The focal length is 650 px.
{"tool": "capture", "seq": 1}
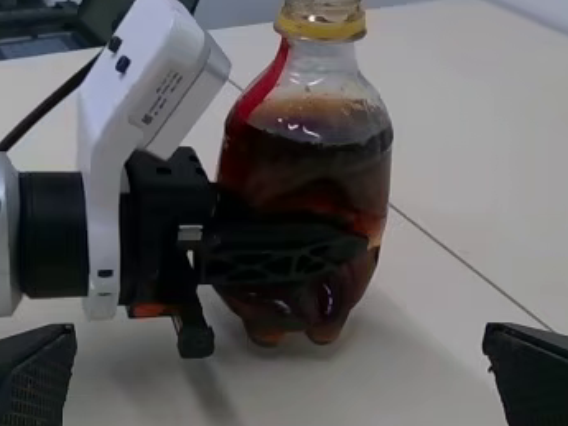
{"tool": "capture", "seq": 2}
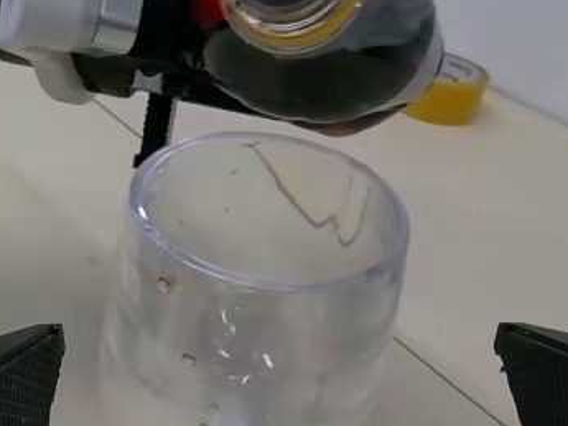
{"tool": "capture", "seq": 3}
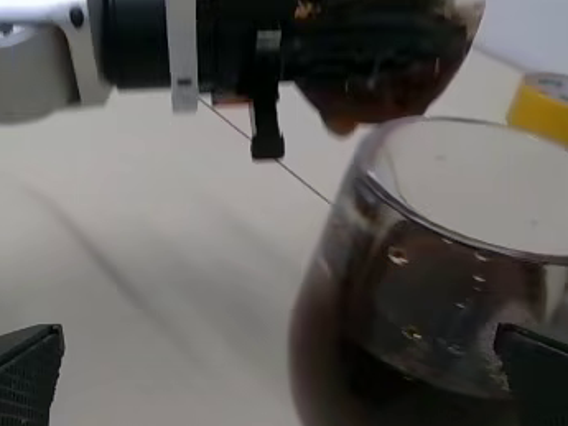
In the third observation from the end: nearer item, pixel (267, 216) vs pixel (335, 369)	pixel (267, 216)
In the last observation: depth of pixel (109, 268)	14.6in
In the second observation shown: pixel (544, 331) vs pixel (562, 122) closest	pixel (544, 331)
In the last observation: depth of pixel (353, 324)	5.9in
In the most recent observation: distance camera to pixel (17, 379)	3.1in
